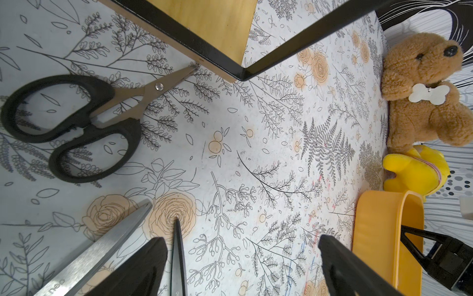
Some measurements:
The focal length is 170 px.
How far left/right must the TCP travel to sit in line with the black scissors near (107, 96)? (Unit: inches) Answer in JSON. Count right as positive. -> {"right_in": -3.3}
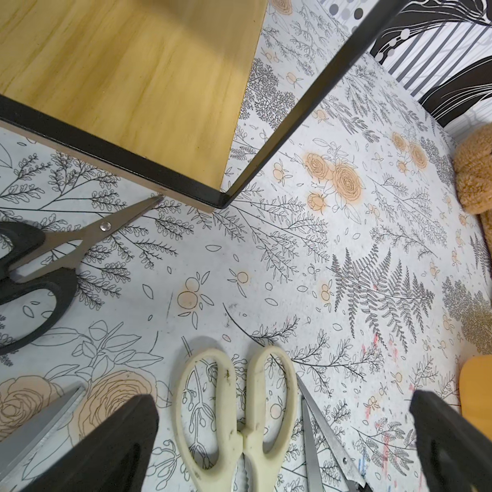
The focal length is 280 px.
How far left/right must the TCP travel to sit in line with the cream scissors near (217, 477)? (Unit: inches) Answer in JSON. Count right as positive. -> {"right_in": -1.3}
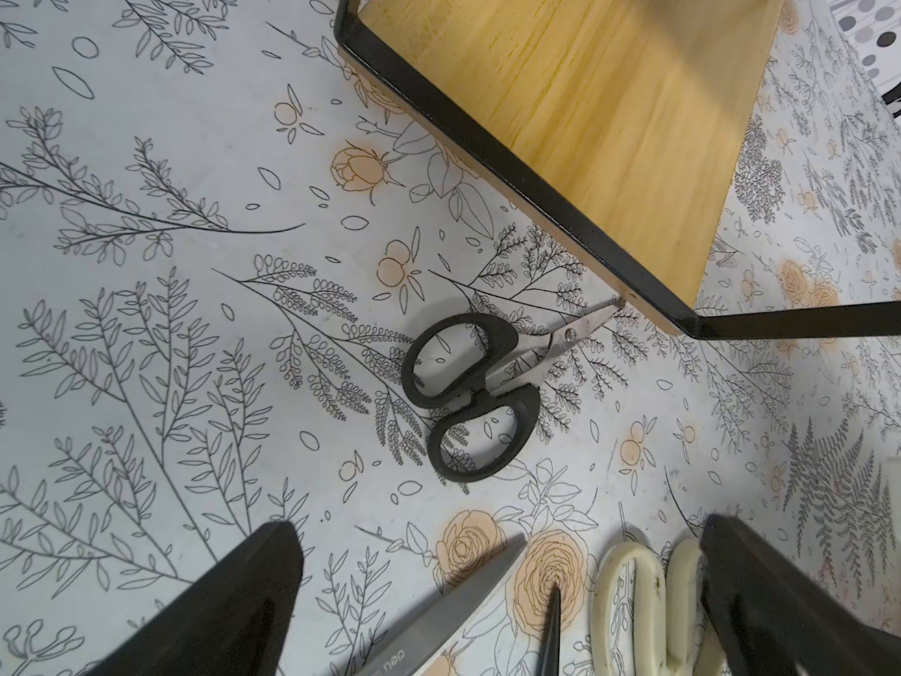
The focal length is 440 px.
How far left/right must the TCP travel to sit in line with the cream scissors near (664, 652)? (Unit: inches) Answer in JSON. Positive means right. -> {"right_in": 3.1}
